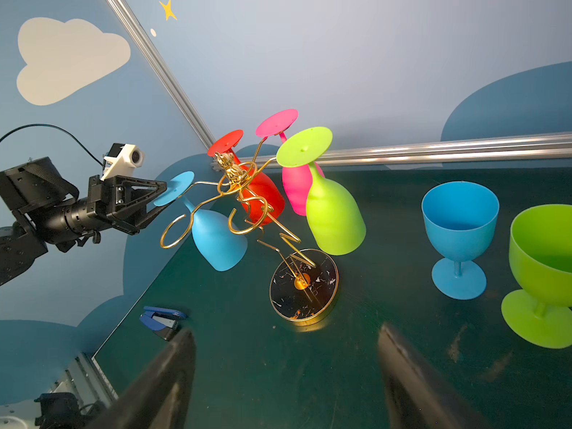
### How big is the sideways gap from the hand to the blue cup at (x=458, y=205), and which way?
(A) left 10.4 inches
(B) right 10.4 inches
(B)

### How far ahead of the fingertips is the blue cup at (x=458, y=205), measured along the gripper's pointing direction?
(A) 9.8 inches
(B) 49.3 inches
(C) 28.8 inches
(D) 16.8 inches
(A)

### What side-to-side motion aligns the claw with the green cup at (x=567, y=249)?
(A) left 13.1 inches
(B) right 13.1 inches
(B)

